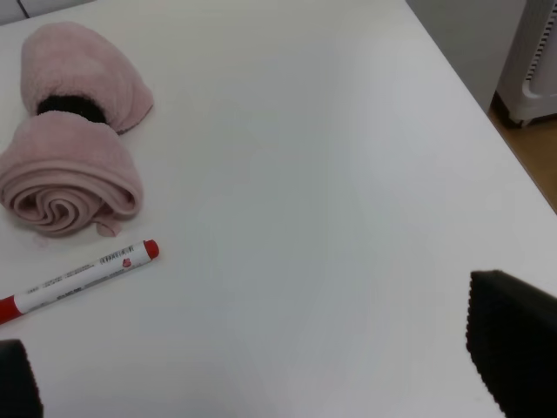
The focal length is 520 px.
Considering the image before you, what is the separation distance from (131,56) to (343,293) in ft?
1.167

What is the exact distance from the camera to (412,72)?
1.687 feet

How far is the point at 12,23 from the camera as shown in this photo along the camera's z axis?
64.9 cm

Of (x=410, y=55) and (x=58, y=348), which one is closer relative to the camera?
(x=58, y=348)

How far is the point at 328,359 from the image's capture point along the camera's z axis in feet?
1.139

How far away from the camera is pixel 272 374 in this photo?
34.5 cm

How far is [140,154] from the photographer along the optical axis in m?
0.479

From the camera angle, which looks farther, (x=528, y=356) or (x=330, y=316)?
(x=330, y=316)

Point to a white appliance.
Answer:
(535, 61)

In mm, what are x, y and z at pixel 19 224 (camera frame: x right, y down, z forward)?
(-213, 10, 440)

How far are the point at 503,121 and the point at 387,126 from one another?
1.074 metres

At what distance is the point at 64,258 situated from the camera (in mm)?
418

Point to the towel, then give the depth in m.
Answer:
(70, 166), 0.379 m

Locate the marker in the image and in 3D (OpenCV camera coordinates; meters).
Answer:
(79, 274), at (-0.146, 0.046, 0.392)

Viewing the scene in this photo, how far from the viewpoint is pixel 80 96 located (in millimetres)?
451

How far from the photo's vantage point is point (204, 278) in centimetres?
39.4

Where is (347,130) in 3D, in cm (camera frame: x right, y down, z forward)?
(6.5, -7.4, 47.5)

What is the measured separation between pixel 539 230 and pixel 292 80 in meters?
0.264

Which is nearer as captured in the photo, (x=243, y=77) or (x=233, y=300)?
(x=233, y=300)
